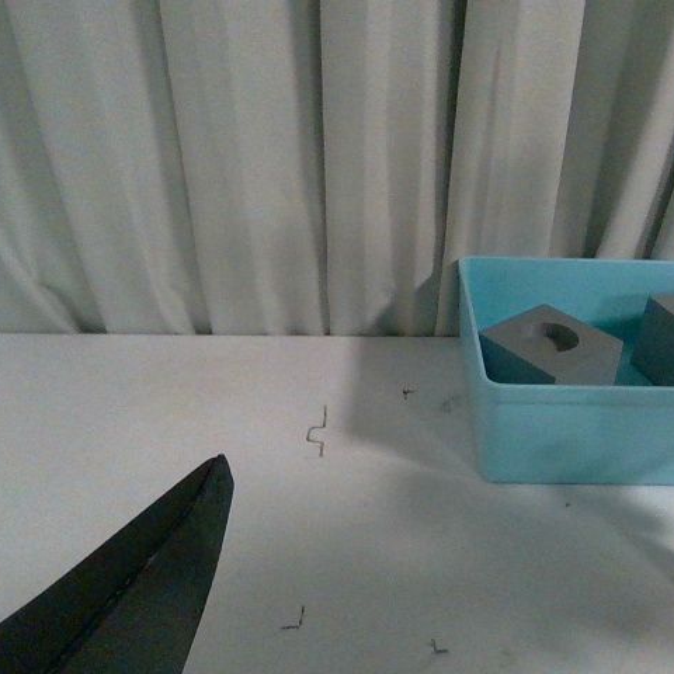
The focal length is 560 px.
Measured sideways from the fingers, the position of the blue box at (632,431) is 16.8 centimetres to the right.
For the fingertips to be even with the blue box, the arm must advance 25.1 centimetres.
